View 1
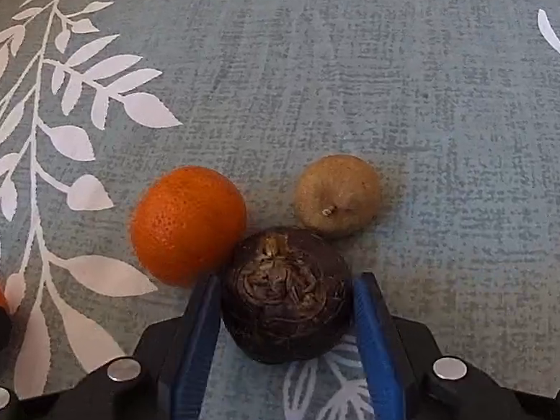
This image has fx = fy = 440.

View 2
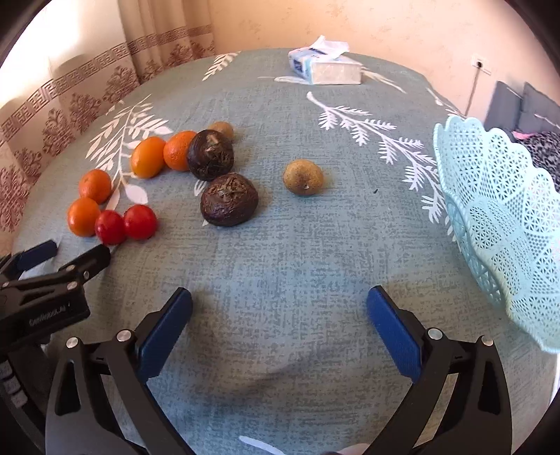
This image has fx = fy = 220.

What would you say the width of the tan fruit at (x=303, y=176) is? Around 2.8 cm across.
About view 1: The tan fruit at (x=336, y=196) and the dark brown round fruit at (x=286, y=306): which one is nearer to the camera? Going with the dark brown round fruit.
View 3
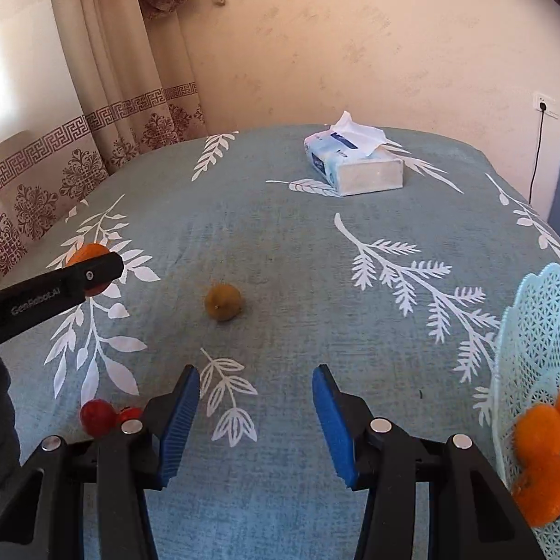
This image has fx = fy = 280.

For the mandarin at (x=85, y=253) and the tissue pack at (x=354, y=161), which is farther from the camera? The tissue pack is further away.
